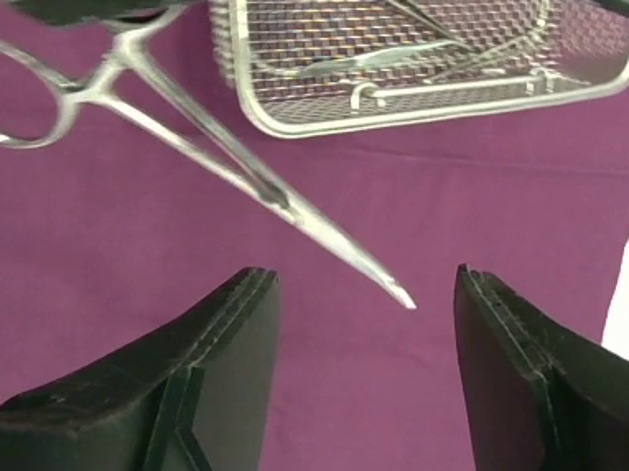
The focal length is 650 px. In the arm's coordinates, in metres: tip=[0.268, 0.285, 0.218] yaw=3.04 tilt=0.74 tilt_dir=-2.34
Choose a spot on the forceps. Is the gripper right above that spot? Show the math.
Forceps: at (173, 121)
Where the gripper would land: (152, 115)
Gap right in the picture ≈ 0.010 m
Gap up in the picture ≈ -0.004 m
Picture right, in the arm's axes = (cos(yaw), sin(yaw)) = (cos(3.04), sin(3.04)) = (-0.995, 0.101)
Picture up, in the arm's axes = (-sin(yaw), cos(yaw)) = (-0.101, -0.995)
Move = gap right · picture right + gap up · picture up = 0.010 · (-0.995, 0.101) + (-0.004) · (-0.101, -0.995) = (-0.010, 0.005) m
New position = tip + move = (0.268, 0.285) + (-0.010, 0.005) = (0.258, 0.290) m
Length of the move = √((-0.010)² + 0.005²) = 0.011 m
Lined up (within 0.02 m)? 0.011 < 0.02, so yes
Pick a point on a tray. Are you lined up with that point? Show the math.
Tray: at (593, 83)
Where the gripper would land: (152, 115)
Gap right in the picture ≈ 0.244 m
Gap up in the picture ≈ 0.008 m
Picture right, in the arm's axes = (cos(yaw), sin(yaw)) = (cos(3.04), sin(3.04)) = (-0.995, 0.101)
Picture up, in the arm's axes = (-sin(yaw), cos(yaw)) = (-0.101, -0.995)
Move = gap right · picture right + gap up · picture up = 0.244 · (-0.995, 0.101) + 0.008 · (-0.101, -0.995) = (-0.244, 0.017) m
New position = tip + move = (0.268, 0.285) + (-0.244, 0.017) = (0.024, 0.302) m
Length of the move = √((-0.244)² + 0.017²) = 0.245 m
Lined up (within 0.02 m)? 0.245 ≥ 0.02, so no
